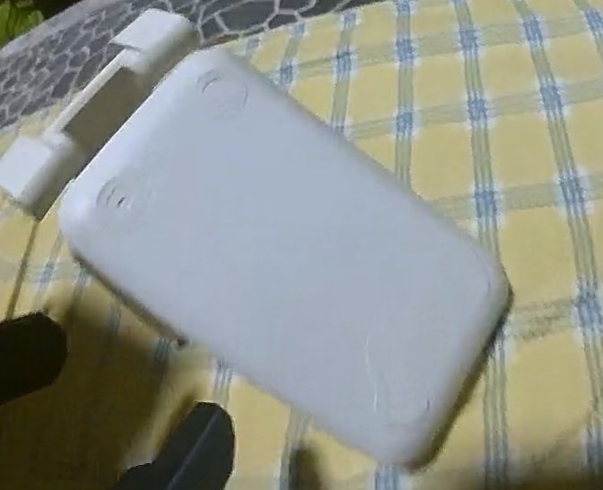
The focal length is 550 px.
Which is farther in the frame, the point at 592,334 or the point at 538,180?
the point at 538,180

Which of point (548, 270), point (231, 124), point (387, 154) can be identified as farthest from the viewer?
point (387, 154)

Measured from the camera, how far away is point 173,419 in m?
0.17

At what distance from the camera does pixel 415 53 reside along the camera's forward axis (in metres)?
0.23

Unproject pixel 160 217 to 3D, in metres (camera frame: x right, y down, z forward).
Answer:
(-0.032, -0.006, 0.121)

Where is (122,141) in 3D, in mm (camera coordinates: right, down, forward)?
(-43, -24, 124)

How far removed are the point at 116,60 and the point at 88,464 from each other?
13.5cm

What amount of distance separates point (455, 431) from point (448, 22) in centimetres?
18.8

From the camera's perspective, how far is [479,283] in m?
0.14

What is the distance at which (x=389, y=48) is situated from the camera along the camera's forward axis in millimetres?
241

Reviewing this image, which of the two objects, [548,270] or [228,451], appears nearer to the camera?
[228,451]

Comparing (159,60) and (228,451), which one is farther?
(159,60)

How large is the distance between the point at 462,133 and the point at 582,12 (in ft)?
0.30

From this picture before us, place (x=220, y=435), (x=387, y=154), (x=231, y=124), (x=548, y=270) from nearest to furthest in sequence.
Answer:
(x=220, y=435)
(x=231, y=124)
(x=548, y=270)
(x=387, y=154)

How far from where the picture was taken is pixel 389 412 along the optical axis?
0.12 meters

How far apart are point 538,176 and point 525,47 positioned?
0.07m

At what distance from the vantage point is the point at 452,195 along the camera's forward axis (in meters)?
0.18

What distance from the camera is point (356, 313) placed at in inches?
5.02

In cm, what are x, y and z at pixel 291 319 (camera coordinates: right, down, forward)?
(-0.2, 1.7, 12.4)

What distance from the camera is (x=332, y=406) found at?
0.402 feet

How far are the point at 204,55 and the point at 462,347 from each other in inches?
3.89

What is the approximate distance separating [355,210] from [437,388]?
4.8cm

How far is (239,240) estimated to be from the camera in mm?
124
